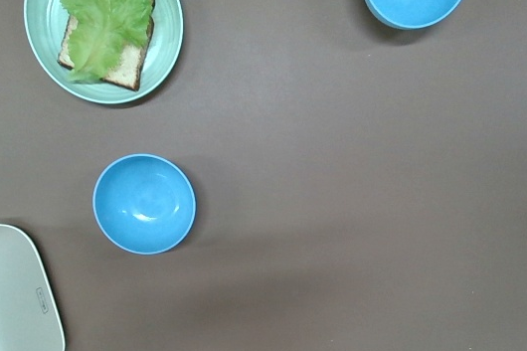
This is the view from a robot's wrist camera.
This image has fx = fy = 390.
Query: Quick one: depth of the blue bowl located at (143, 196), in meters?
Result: The blue bowl located at (143, 196) sits about 0.551 m away.
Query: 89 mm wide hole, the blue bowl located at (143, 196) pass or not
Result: No
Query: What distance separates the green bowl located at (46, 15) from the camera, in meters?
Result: It's 0.497 m away.
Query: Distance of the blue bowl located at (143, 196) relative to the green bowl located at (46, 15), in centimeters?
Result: 26.2 cm
